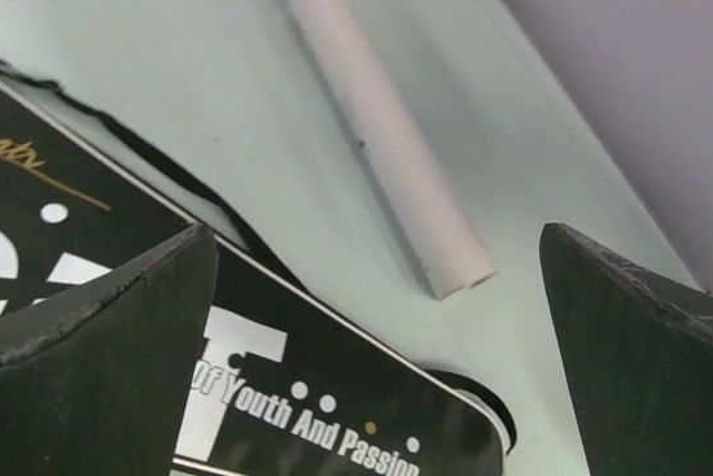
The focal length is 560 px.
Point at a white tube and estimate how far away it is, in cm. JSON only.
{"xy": [442, 236], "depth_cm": 53.7}
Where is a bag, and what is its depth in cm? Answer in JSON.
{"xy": [26, 213], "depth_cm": 39.3}
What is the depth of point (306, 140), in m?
0.593
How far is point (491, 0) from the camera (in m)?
0.941
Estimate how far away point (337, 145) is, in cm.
61.0
